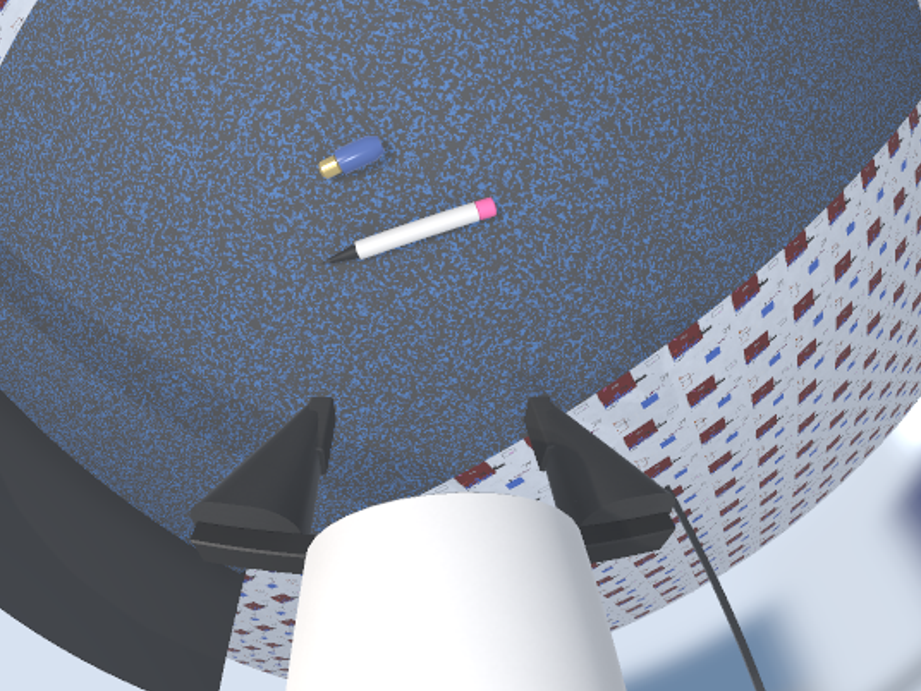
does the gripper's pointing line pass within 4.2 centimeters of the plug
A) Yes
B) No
B)
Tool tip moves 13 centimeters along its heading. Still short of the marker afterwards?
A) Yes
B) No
A)
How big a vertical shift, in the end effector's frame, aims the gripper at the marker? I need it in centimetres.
up: 0.3 centimeters
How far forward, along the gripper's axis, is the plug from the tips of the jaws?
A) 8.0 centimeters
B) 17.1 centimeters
B)
